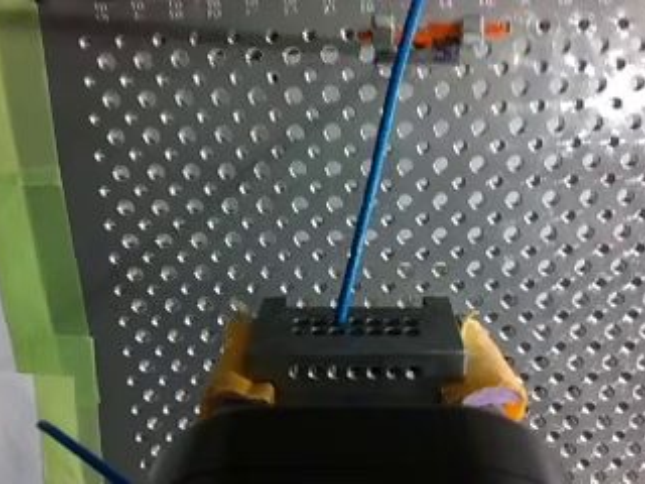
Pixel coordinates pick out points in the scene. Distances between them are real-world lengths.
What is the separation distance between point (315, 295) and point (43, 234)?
162 millimetres

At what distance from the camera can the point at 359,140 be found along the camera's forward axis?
0.333 m

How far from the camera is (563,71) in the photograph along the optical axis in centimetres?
31.6

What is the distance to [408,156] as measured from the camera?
1.093 ft

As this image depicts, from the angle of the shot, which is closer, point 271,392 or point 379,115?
point 271,392

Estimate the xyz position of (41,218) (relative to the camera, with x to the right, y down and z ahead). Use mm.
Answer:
(-162, -13, 359)

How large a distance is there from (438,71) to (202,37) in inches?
4.94

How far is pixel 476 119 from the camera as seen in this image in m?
0.326

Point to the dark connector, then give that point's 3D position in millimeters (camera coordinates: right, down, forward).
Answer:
(355, 349), at (7, 22, 125)

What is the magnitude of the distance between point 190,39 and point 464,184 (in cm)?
16.6

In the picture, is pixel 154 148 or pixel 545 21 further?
pixel 154 148

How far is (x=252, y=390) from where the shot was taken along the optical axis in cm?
12.5

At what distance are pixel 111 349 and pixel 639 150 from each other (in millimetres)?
326

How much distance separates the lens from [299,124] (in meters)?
0.334

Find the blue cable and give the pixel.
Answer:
(375, 172)

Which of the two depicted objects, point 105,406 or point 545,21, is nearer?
point 545,21

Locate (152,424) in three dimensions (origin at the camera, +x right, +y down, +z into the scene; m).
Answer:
(-0.109, 0.117, 0.391)

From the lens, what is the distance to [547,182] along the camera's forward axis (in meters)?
0.331

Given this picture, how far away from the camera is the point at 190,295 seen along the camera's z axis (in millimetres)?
364
